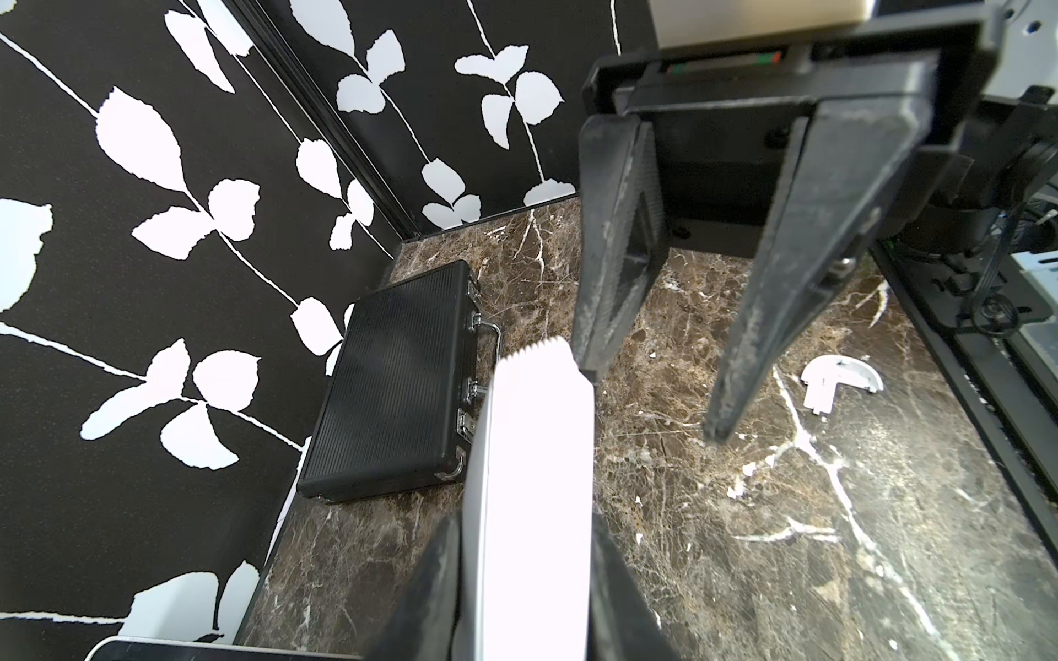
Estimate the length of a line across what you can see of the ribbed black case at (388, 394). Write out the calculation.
Physical span ≈ 29.6 cm
Endpoints: (381, 493), (397, 283)
Span in the image = sqrt((397 - 381)^2 + (493 - 283)^2) = 211 px
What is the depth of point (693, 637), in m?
0.280
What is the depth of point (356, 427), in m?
0.452
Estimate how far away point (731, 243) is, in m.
0.129
